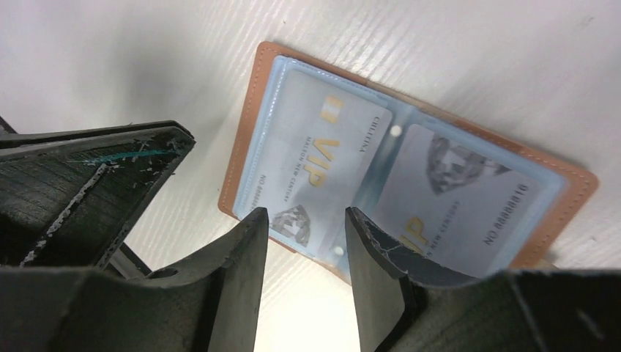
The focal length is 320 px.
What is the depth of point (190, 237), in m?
0.224
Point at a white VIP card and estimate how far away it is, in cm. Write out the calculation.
Pixel: (455, 199)
Edge pixels: (389, 175), (511, 233)
Span in pixels = √((511 − 389)² + (233 − 175)²) = 135 px
Real span ≈ 5.2 cm
Depth = focal length × real span ÷ span in pixels = 320 × 5.2 ÷ 135 = 12.3 cm
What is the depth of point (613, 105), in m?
0.117
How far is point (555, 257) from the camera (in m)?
0.138
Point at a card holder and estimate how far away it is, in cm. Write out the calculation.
Pixel: (343, 144)
Edge pixels: (237, 131), (543, 254)
Span in pixels = √((543 − 237)² + (254 − 131)²) = 330 px
Real span ≈ 16.2 cm
Depth = focal length × real span ÷ span in pixels = 320 × 16.2 ÷ 330 = 15.7 cm
